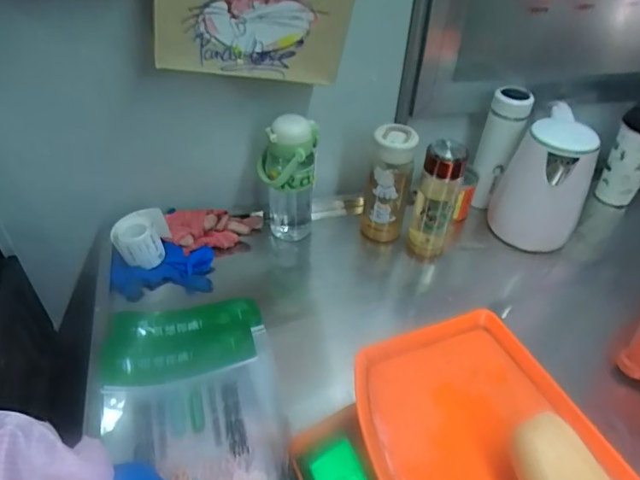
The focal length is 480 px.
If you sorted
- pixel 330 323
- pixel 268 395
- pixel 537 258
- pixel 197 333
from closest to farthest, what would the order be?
pixel 268 395 → pixel 197 333 → pixel 537 258 → pixel 330 323

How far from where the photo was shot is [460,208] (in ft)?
2.937

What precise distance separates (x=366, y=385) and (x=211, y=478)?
21.2 cm

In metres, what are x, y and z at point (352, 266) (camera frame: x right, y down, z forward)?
(0.062, 0.050, 0.917)

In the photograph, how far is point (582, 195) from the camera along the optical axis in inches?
30.99

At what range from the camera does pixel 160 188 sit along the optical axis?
2.976 feet

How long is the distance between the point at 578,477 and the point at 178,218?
681 mm

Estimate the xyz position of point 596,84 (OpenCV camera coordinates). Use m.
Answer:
(0.554, -0.312, 0.960)

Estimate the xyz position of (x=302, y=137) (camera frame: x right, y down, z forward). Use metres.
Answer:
(-0.027, -0.157, 0.733)

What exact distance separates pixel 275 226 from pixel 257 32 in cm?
34.1

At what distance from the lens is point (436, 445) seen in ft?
1.572

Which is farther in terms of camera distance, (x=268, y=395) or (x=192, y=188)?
(x=192, y=188)

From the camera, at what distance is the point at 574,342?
1521mm

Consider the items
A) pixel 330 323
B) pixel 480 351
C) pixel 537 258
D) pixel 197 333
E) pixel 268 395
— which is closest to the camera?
pixel 480 351

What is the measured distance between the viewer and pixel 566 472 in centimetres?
39.5

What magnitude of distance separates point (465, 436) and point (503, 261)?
1.570 ft

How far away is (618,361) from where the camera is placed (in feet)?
2.231

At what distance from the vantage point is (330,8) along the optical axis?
2.147 ft

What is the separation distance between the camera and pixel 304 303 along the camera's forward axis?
101.5cm

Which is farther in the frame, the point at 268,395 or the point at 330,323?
the point at 330,323

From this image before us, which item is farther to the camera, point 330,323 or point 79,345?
point 330,323

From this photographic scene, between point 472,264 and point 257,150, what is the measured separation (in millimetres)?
452

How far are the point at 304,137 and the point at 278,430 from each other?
0.417m
